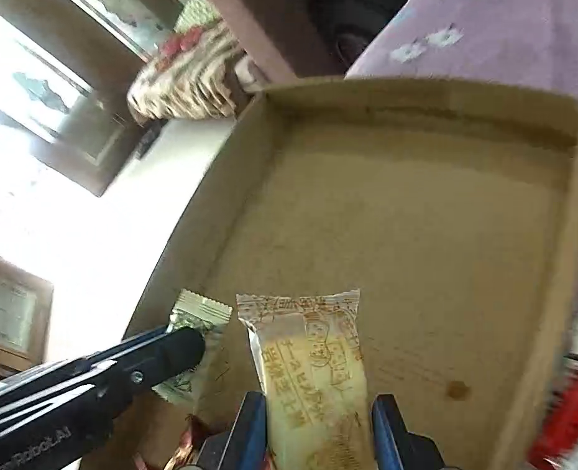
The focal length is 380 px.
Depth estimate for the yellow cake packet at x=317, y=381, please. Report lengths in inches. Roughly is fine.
It's 4 in away.
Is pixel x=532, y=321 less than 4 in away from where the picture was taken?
no
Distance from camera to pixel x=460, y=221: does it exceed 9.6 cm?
yes
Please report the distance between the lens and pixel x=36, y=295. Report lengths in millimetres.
That's 2299 mm.
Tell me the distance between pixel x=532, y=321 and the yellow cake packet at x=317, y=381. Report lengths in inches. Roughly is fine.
4 in or so.
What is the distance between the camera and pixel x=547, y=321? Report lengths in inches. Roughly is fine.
Estimated at 5 in.
